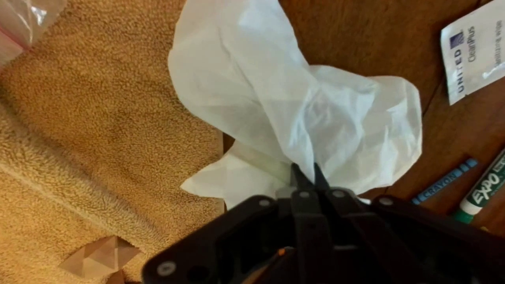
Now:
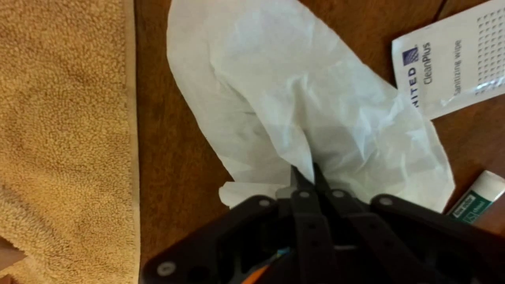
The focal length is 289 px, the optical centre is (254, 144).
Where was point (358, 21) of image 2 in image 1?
[411, 17]
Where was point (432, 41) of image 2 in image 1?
[476, 24]
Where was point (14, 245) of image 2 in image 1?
[132, 243]
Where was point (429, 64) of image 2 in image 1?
[473, 44]
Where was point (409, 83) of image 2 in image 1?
[455, 63]
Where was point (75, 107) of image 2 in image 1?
[174, 125]
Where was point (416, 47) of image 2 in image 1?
[461, 32]
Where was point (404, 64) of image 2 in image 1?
[451, 47]
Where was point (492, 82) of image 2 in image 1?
out of view
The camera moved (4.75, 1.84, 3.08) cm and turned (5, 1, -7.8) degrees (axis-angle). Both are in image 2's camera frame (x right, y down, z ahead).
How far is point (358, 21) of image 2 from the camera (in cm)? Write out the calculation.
In image 1: (411, 17)
Lens distortion: small
Without the rotation = (411, 17) rotated by (-5, -1, 7.8) degrees = (413, 68)
Shift in x = 413 - 358 = 55 px
Pixels from centre = 413 - 254 = 159 px
Depth = (focal length * move right - pixels from centre * move ahead) / shift = (289 * 4.75 - 159 * 3.08) / 55 = (1372.75 - 489.72) / 55 = 883.03 / 55 = 16.1 cm
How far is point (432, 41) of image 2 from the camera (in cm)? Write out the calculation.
In image 1: (476, 24)
Lens distortion: small
Without the rotation = (476, 24) rotated by (-5, -1, 7.8) degrees = (474, 83)
Shift in x = 474 - 432 = 42 px
Pixels from centre = 474 - 254 = 220 px
Depth = (focal length * move right - pixels from centre * move ahead) / shift = (289 * 4.75 - 220 * 3.08) / 42 = (1372.75 - 677.6) / 42 = 695.15 / 42 = 16.6 cm
